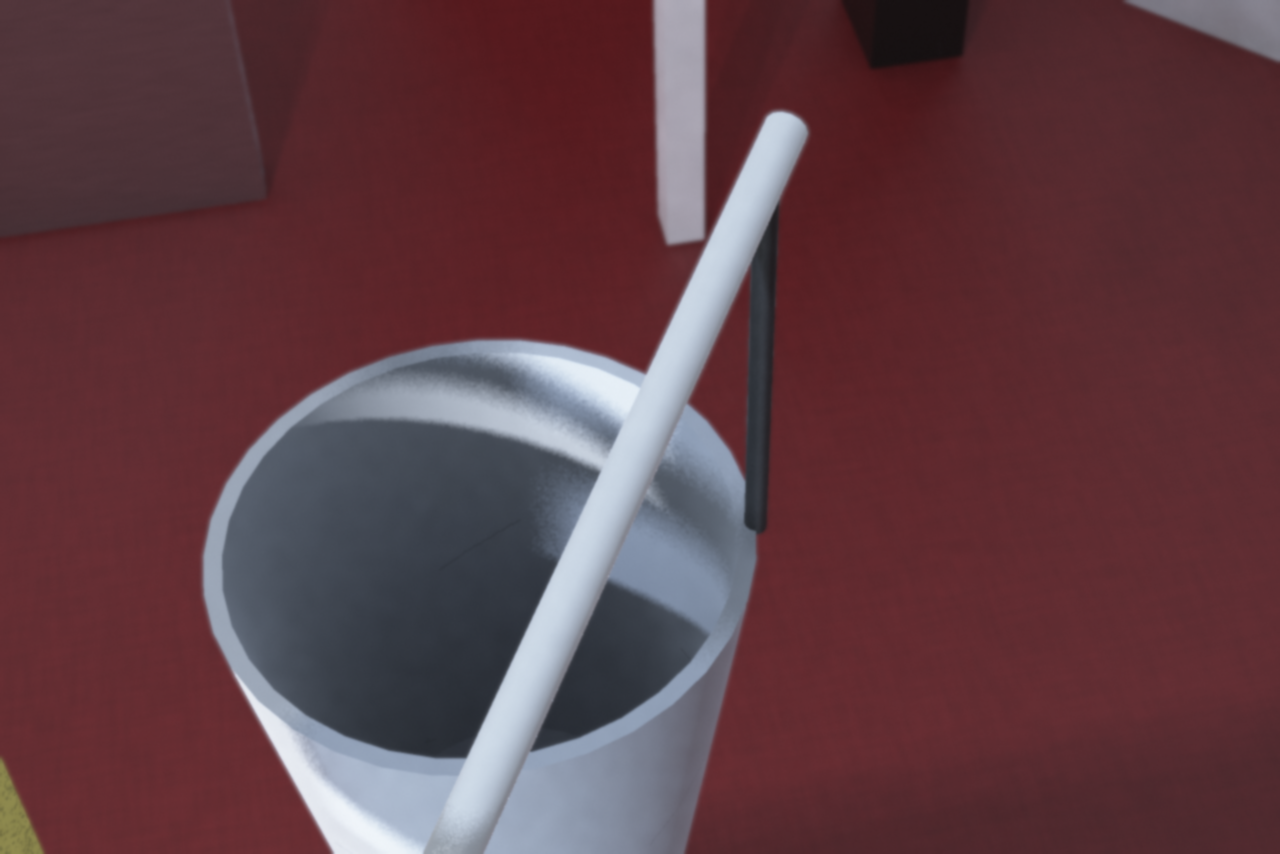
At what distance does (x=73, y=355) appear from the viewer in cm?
199.0

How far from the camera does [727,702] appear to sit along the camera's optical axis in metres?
1.713

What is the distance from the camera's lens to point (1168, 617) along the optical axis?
1.760m

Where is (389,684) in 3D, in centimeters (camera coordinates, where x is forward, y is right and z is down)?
(40.5, -4.9, 5.0)

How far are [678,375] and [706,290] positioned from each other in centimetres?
1.3

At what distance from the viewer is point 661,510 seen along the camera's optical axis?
372 millimetres

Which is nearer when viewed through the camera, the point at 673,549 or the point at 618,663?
the point at 673,549

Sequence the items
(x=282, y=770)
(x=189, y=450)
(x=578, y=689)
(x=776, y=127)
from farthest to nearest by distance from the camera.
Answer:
(x=189, y=450)
(x=282, y=770)
(x=578, y=689)
(x=776, y=127)

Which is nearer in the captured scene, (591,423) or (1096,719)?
(591,423)

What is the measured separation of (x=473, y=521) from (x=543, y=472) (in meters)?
0.018

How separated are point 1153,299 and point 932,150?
293mm

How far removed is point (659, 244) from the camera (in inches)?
81.67

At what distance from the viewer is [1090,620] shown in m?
1.760

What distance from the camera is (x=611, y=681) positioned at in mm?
412

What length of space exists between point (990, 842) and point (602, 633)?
128.0cm

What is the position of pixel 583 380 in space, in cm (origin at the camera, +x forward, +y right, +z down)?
(36.5, -1.0, -0.8)

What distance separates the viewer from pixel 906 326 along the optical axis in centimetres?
199.2

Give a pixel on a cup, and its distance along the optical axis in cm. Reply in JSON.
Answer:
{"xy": [442, 581], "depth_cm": 39.9}
